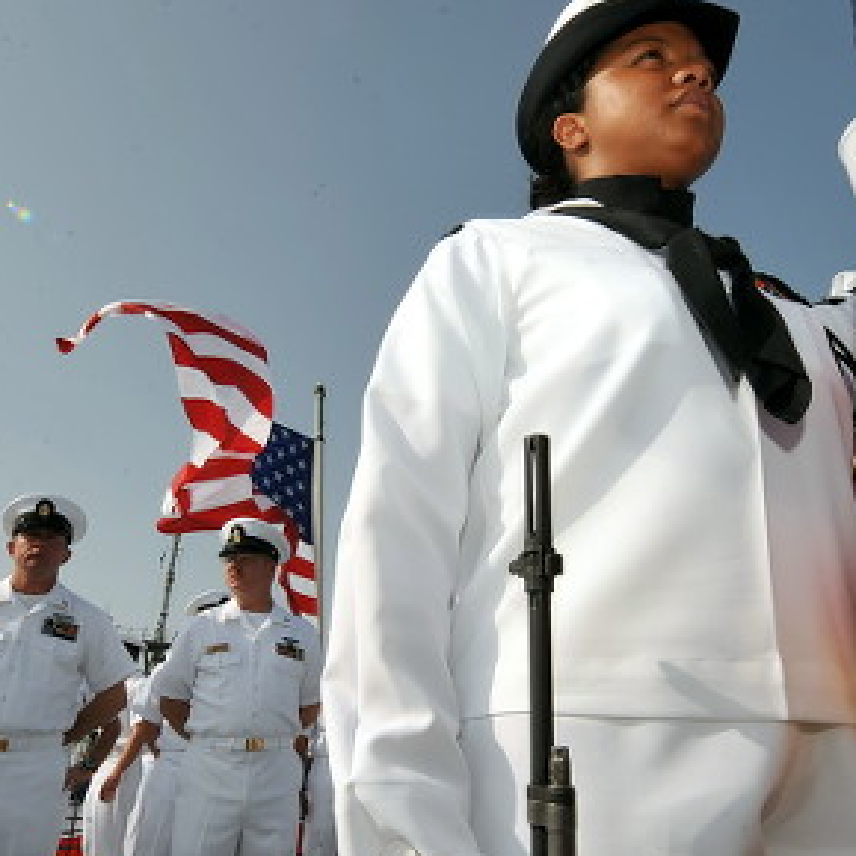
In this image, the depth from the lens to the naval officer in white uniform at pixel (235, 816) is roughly 3.70 m.
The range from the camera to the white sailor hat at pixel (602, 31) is 1.63 m.
